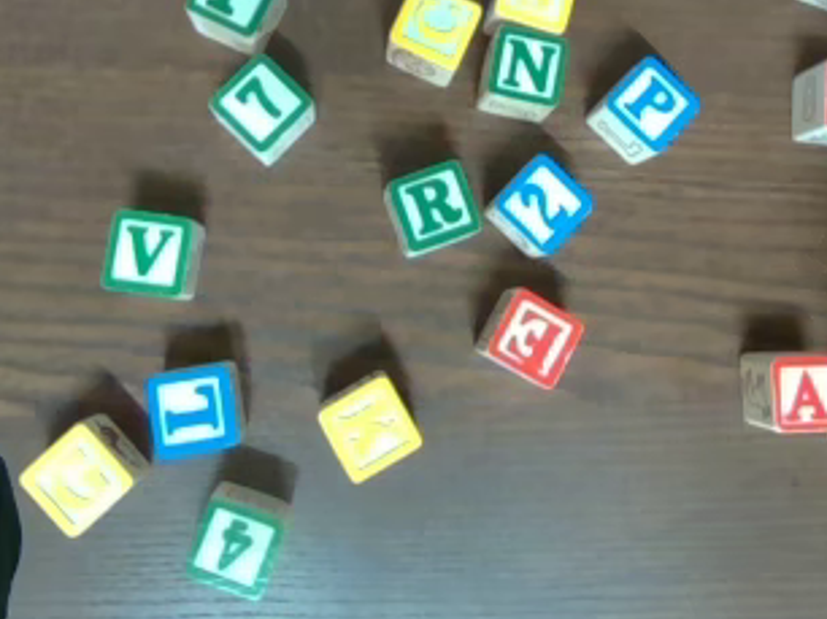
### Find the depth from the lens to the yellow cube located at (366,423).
33.0 centimeters

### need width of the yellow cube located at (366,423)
3.0 centimeters

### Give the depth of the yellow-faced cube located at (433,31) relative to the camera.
35.2 centimeters

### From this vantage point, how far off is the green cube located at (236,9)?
34.5 centimeters

